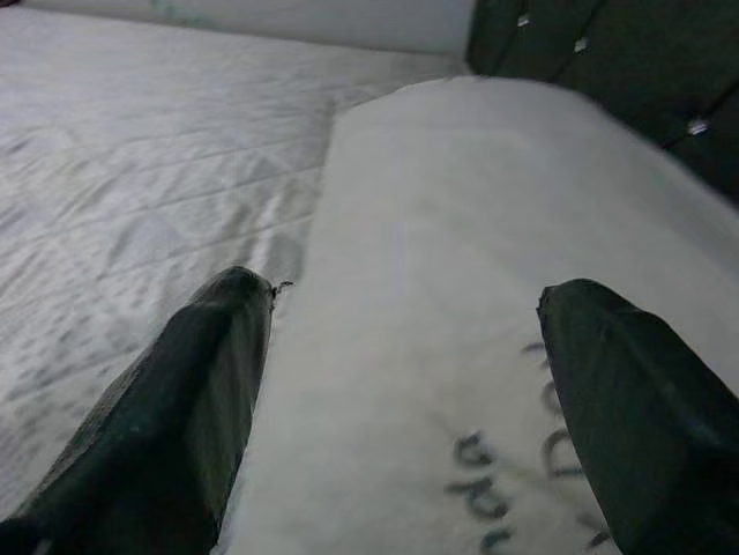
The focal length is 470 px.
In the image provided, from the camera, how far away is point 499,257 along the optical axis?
24.6 centimetres

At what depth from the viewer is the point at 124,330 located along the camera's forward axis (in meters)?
0.387

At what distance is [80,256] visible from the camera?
454mm

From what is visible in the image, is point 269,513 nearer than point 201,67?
Yes

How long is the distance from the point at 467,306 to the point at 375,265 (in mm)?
66

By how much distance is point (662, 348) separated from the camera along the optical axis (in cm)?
7.0

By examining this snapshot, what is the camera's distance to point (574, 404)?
0.088m

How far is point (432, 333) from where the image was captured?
22.2 centimetres

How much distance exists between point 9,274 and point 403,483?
41.9cm

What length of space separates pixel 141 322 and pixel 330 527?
0.277 metres

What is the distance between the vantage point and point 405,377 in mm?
213

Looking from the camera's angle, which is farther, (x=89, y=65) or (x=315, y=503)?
(x=89, y=65)

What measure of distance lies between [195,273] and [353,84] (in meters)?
0.699

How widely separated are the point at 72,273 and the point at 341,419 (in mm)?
349

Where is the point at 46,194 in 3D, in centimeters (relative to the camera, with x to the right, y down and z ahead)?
(-37.1, -8.8, 53.5)

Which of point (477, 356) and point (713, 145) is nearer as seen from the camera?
point (477, 356)

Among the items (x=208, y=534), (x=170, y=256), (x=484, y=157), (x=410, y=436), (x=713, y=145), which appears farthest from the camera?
(x=170, y=256)

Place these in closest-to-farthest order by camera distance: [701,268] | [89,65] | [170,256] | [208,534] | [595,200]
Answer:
1. [208,534]
2. [701,268]
3. [595,200]
4. [170,256]
5. [89,65]

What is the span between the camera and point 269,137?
74.3cm

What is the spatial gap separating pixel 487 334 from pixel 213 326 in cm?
16.4

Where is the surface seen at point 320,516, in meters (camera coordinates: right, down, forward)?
(-0.022, 0.102, 0.196)

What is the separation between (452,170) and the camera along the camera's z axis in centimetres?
32.6

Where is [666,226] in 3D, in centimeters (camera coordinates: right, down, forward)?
(16.5, -2.6, 26.3)
